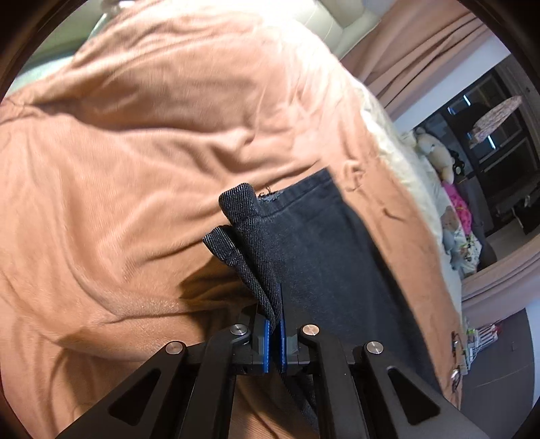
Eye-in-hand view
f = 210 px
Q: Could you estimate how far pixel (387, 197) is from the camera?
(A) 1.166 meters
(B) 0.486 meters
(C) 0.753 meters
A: B
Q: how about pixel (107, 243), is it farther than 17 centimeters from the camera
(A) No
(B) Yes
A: A
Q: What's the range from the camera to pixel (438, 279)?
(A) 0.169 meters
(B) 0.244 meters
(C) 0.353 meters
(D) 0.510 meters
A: D
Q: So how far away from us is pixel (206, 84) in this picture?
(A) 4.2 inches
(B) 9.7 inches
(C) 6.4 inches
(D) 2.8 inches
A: C
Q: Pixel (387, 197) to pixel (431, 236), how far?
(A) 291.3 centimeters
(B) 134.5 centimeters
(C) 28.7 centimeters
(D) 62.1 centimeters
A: C
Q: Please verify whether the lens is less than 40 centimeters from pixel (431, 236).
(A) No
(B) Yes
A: A
